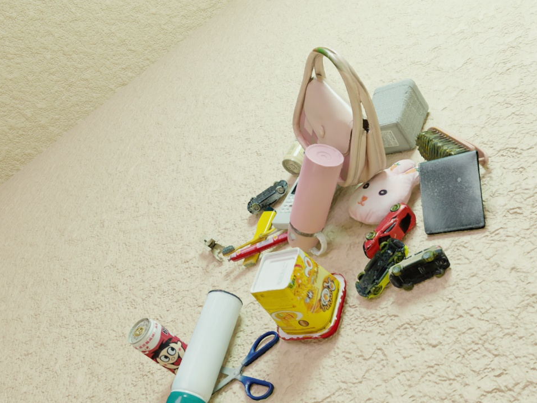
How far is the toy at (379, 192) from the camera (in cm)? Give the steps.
Opposite edges: (349, 214), (417, 167)
Real size ≈ 14.6 cm
Size in pixels = √((417 - 349)² + (214 - 167)²) = 83 px
Focal length ≈ 510 px
Distance = focal length · real size / size in pixels = 510 · 14.6 / 83 = 89.7 cm
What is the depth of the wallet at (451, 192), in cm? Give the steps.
Opposite edges: (447, 156), (455, 231)
Real size ≈ 11.7 cm
Size in pixels = √((455 - 447)² + (231 - 156)²) = 75 px
Distance = focal length · real size / size in pixels = 510 · 11.7 / 75 = 79.6 cm
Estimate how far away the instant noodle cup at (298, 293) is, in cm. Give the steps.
Opposite edges: (249, 290), (346, 289)
Real size ≈ 15.0 cm
Size in pixels = √((346 - 249)² + (290 - 289)²) = 97 px
Distance = focal length · real size / size in pixels = 510 · 15.0 / 97 = 78.9 cm
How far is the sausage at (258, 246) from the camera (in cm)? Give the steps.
Opposite edges: (229, 259), (287, 235)
Real size ≈ 12.3 cm
Size in pixels = √((287 - 229)² + (259 - 235)²) = 63 px
Distance = focal length · real size / size in pixels = 510 · 12.3 / 63 = 99.6 cm
